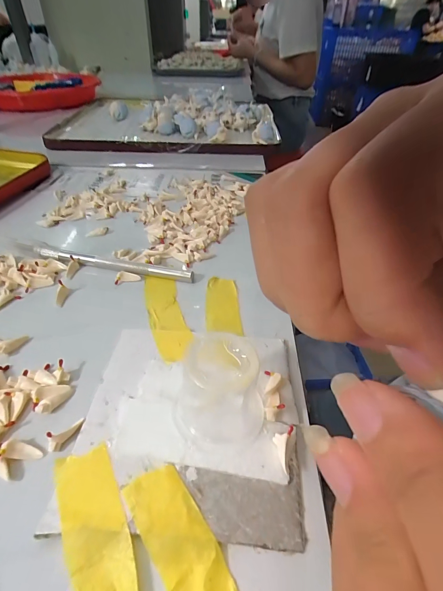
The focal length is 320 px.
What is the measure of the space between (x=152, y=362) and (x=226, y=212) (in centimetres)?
16.4

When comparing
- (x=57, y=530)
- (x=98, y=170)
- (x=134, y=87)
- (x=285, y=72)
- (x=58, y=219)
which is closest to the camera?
(x=57, y=530)

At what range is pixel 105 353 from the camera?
16.8 centimetres

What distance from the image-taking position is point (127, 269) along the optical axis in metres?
0.216

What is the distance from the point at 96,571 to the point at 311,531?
0.072 m

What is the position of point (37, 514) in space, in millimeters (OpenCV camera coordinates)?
(-65, 77, 112)

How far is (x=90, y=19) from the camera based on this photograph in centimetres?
84.4

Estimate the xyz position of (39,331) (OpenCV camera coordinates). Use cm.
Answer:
(-10.2, 2.0, 17.9)

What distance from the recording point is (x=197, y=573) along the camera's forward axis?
4.01 inches

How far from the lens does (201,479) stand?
0.120 meters

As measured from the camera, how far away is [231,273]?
0.221m

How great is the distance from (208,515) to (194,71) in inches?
40.18

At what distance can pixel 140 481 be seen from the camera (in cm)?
11.9

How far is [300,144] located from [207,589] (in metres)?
1.490

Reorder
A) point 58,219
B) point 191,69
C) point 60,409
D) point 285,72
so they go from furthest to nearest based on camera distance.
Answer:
point 285,72 > point 191,69 > point 58,219 > point 60,409

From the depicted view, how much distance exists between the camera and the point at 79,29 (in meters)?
0.895

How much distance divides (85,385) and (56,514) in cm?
5.4

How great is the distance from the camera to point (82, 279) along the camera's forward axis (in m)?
0.215

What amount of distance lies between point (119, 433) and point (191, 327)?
0.068 m

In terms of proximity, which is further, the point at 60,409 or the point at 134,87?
the point at 134,87

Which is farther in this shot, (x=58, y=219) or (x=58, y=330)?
(x=58, y=219)

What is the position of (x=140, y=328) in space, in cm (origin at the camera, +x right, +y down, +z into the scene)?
(-4.6, 1.9, 18.0)
